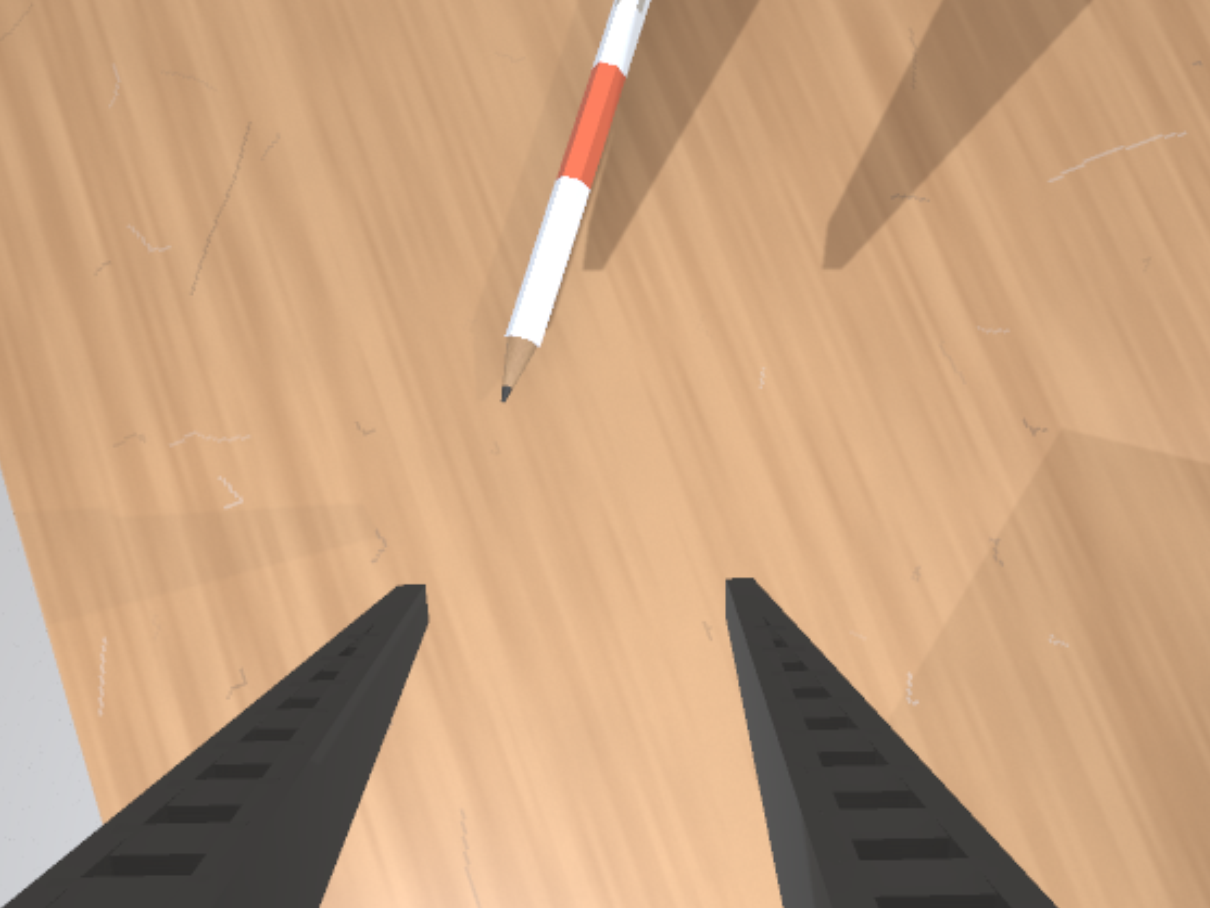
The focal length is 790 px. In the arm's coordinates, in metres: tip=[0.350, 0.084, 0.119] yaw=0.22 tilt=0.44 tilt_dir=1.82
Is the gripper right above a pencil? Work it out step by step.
Pencil: pixel (583, 153)
Going straight down, the gripper lands at: (596, 583)
Offset right in the image ≈ -0.002 m
Offset up in the image ≈ 0.098 m
Image right, in the arm's axes = (cos(yaw), sin(yaw)) = (cos(0.22), sin(0.22)) = (0.976, 0.218)
Image up, in the arm's axes = (-sin(yaw), cos(yaw)) = (-0.218, 0.976)
Move = offset right × image right + offset up × image up = -0.002 × (0.976, 0.218) + 0.098 × (-0.218, 0.976) = (-0.023, 0.095) m
New position = tip + move = (0.350, 0.084) + (-0.023, 0.095) = (0.327, 0.179) m
Distance to move = √((-0.023)² + 0.095²) = 0.098 m
Lined up (within 0.02 m)? 0.098 ≥ 0.02, so no
